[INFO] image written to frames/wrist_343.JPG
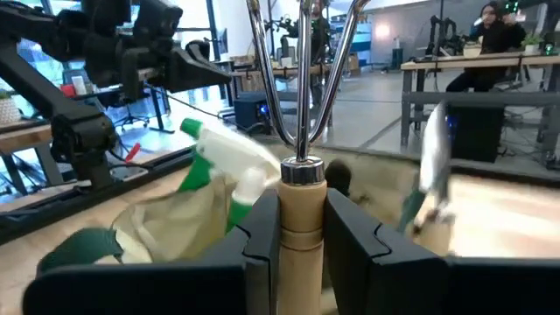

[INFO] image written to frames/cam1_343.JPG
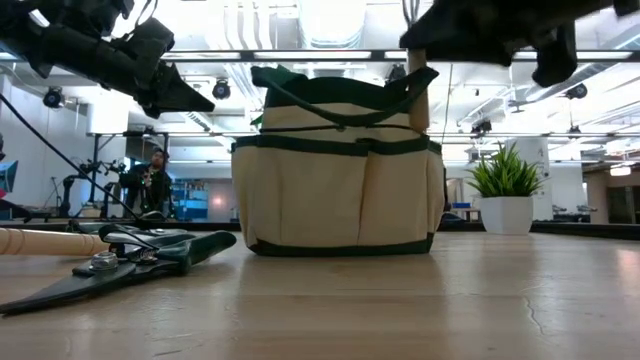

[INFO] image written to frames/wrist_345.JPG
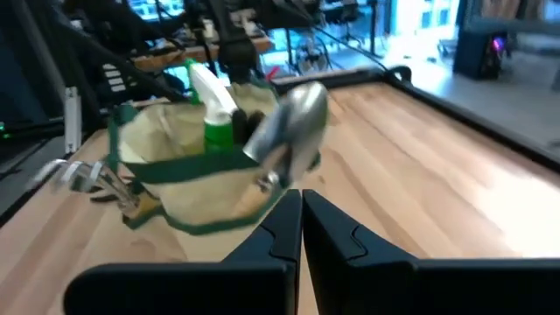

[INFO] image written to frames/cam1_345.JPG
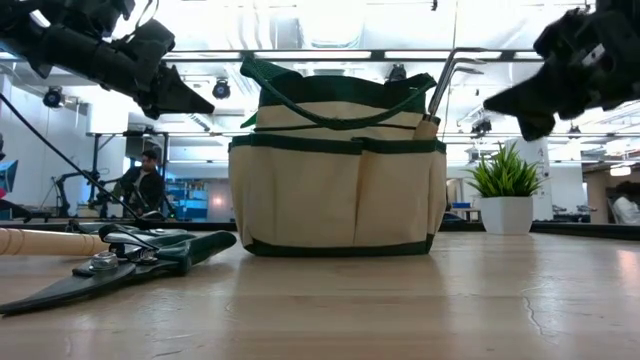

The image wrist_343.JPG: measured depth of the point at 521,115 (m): 2.7
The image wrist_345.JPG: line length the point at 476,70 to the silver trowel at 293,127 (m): 3.6
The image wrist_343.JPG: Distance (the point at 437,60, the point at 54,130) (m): 3.1
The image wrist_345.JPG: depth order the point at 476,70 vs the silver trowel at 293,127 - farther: point at 476,70
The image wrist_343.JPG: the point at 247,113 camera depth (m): 3.7
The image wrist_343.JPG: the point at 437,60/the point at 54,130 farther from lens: point at 437,60
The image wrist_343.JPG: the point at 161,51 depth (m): 0.4
